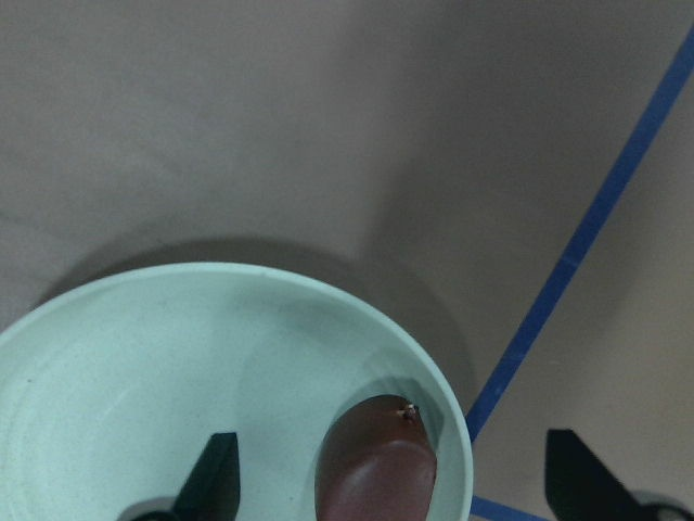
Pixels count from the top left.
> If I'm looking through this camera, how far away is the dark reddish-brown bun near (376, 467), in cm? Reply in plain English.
The estimated depth of the dark reddish-brown bun near (376, 467) from the camera is 17.7 cm.
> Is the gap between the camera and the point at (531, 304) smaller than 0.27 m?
yes
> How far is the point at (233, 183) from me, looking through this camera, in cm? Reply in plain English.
The camera sees the point at (233, 183) at a depth of 17.9 cm.
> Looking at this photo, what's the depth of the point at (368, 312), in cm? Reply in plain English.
The point at (368, 312) lies at roughly 17.2 cm from the camera.
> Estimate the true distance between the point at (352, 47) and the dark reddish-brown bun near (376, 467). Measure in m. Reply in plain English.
A straight line from the point at (352, 47) to the dark reddish-brown bun near (376, 467) would be 0.147 m long.
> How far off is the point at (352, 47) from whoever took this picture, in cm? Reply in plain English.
From the lens, the point at (352, 47) is about 17.3 cm away.
